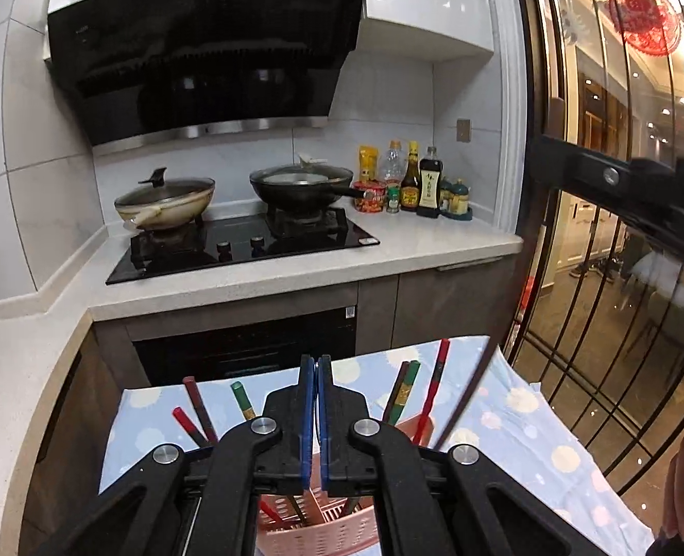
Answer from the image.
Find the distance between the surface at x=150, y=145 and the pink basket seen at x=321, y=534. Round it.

1.22 m

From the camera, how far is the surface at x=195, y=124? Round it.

0.92 m

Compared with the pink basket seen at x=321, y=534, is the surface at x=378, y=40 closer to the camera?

no

